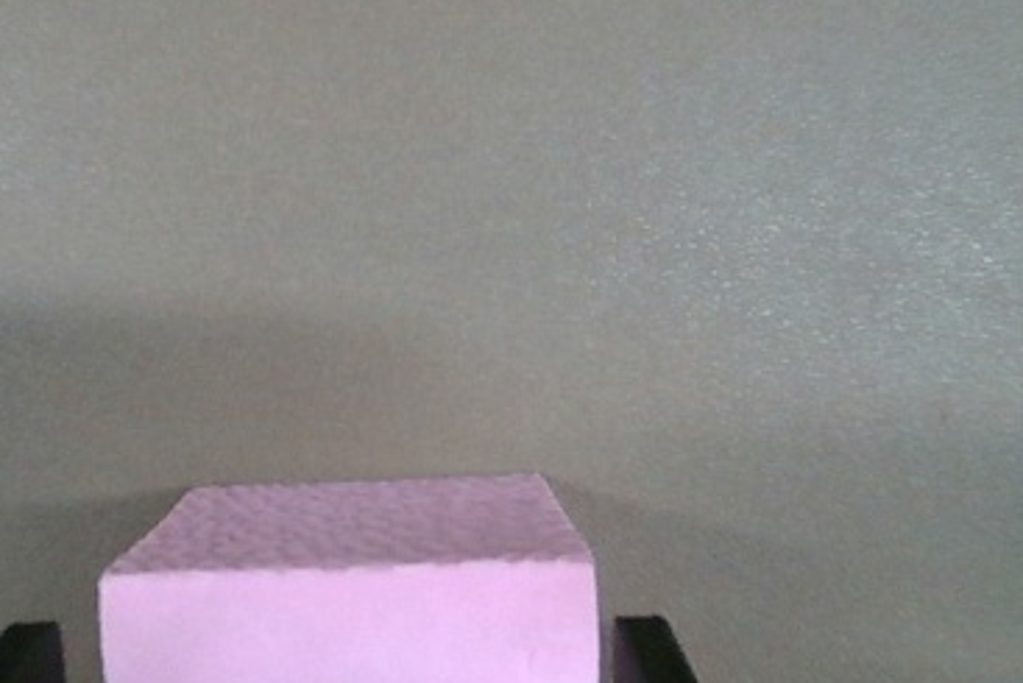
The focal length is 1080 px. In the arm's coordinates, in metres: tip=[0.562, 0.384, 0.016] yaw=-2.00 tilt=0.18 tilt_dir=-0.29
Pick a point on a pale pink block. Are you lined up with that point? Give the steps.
Pale pink block: at (344, 653)
Going straight down, the gripper lands at: (339, 647)
Gap right in the picture ≈ 0.004 m
Gap up in the picture ≈ 0.013 m
Picture right, in the arm's axes = (cos(yaw), sin(yaw)) = (cos(-2.00), sin(-2.00)) = (-0.416, -0.909)
Picture up, in the arm's axes = (-sin(yaw), cos(yaw)) = (0.909, -0.416)
Move = gap right × picture right + gap up × picture up = 0.004 × (-0.416, -0.909) + 0.013 × (0.909, -0.416) = (0.010, -0.009) m
New position = tip + move = (0.562, 0.384) + (0.010, -0.009) = (0.572, 0.375) m
Distance to move = √(0.010² + (-0.009)²) = 0.013 m
Lined up (within 0.02 m)? 0.013 < 0.02, so yes
